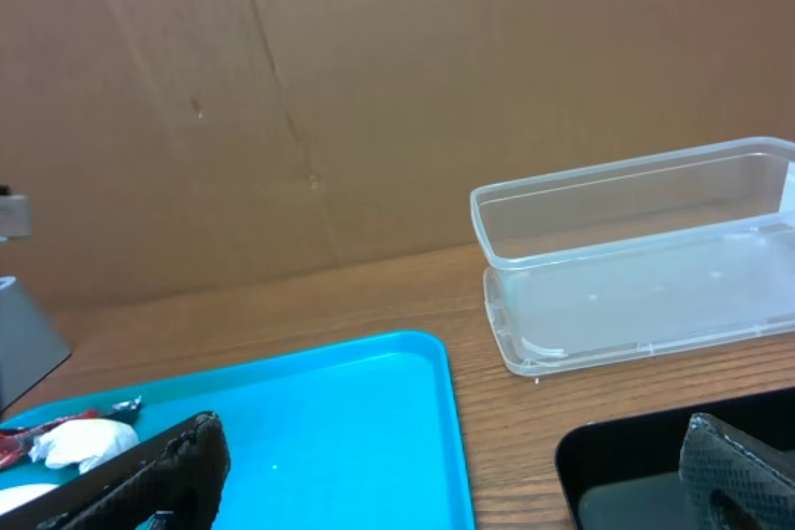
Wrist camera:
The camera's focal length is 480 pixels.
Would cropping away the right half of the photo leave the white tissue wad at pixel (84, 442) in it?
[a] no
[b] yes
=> [b] yes
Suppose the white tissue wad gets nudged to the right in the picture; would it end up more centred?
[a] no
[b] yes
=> [b] yes
